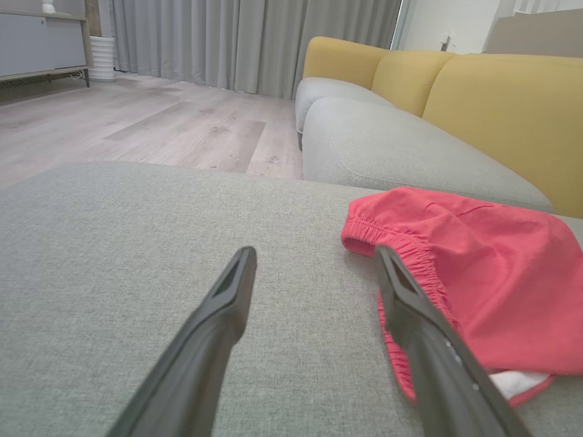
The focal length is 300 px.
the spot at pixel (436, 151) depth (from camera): 757 millimeters
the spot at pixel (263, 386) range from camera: 160 millimeters
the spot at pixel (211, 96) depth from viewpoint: 2941 millimeters
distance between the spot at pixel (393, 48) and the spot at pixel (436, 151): 2987 millimeters
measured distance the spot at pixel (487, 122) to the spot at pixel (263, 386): 1209 millimeters
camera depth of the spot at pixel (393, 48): 3146 millimeters
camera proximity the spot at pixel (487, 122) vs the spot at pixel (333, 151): the spot at pixel (333, 151)
